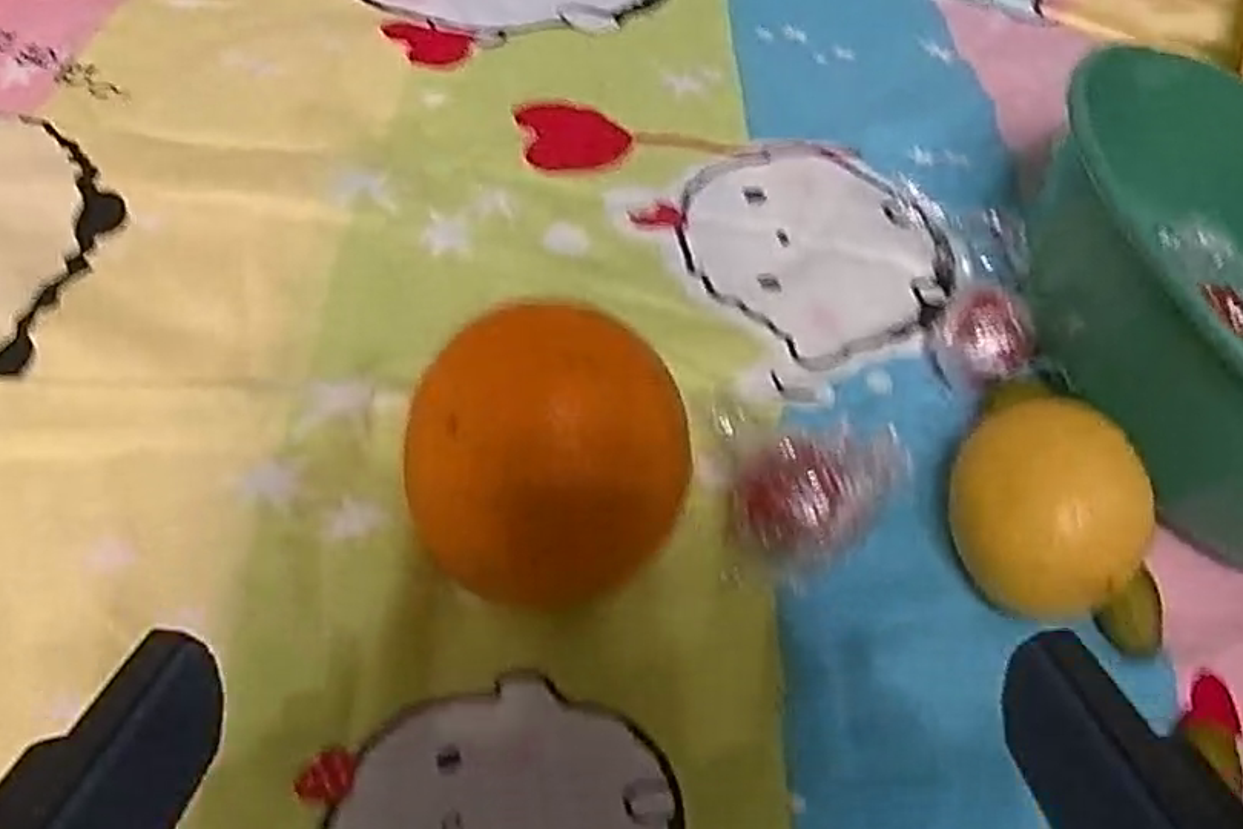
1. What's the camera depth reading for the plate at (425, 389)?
Plate not visible.
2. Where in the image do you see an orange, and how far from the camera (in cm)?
(545, 455), 17.1 centimetres
